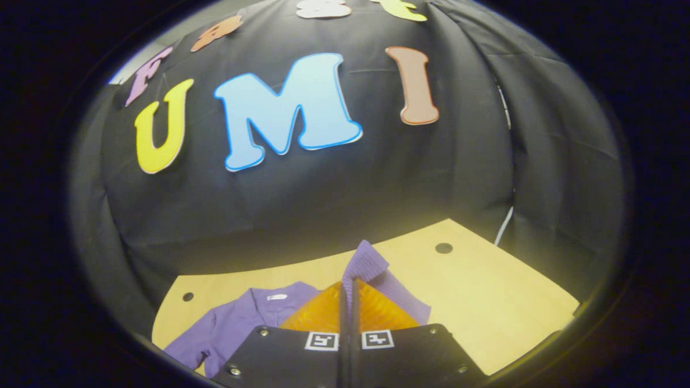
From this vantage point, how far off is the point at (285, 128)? approx. 39.6 cm
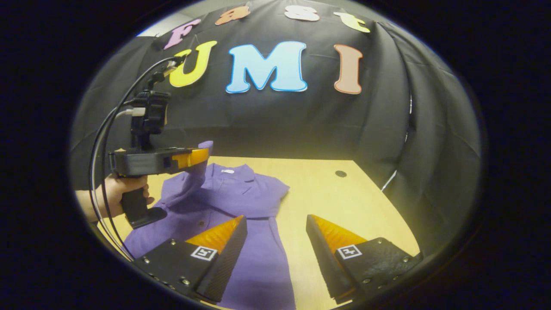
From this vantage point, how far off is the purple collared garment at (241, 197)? approx. 40.8 cm
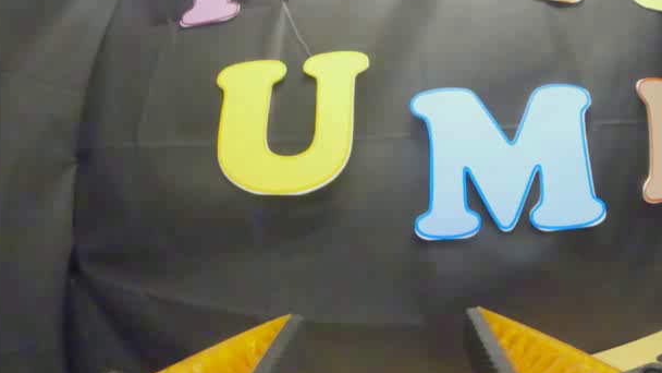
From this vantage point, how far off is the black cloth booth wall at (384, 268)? approx. 68.5 cm
